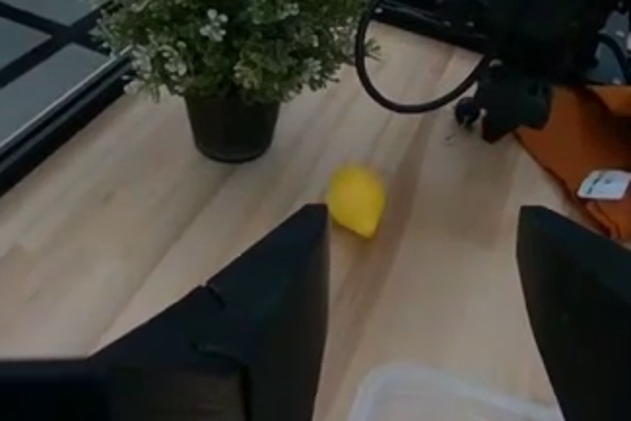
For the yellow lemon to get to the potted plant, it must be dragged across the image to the left.
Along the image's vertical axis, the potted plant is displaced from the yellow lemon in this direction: up.
